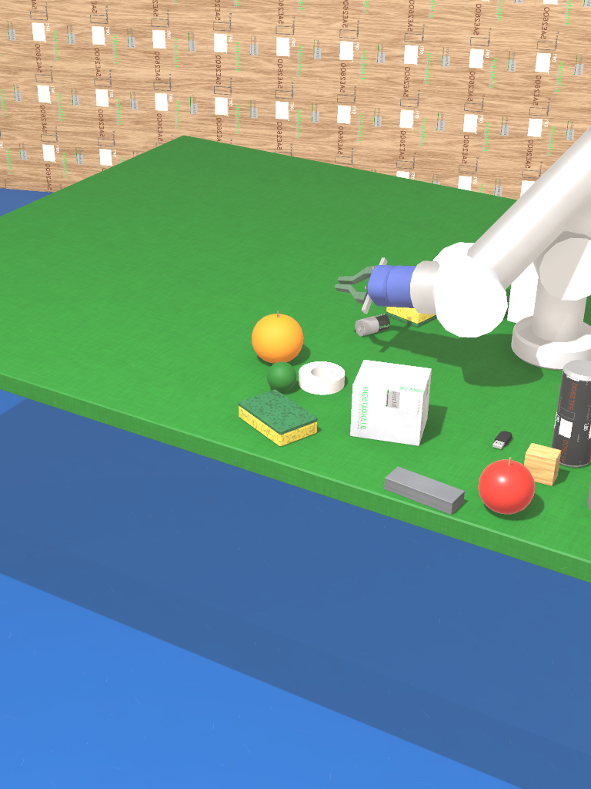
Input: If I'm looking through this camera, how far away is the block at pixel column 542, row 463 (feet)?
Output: 4.9 feet
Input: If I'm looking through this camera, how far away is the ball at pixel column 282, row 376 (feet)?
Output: 5.5 feet
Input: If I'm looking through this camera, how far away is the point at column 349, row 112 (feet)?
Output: 13.4 feet
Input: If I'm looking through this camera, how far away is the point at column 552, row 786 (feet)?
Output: 6.4 feet
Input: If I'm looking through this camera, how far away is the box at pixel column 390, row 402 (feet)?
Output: 5.1 feet
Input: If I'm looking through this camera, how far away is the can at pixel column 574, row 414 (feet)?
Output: 4.9 feet
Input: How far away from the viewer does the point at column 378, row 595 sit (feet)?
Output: 7.8 feet
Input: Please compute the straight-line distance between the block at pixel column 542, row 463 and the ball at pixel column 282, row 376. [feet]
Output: 1.3 feet
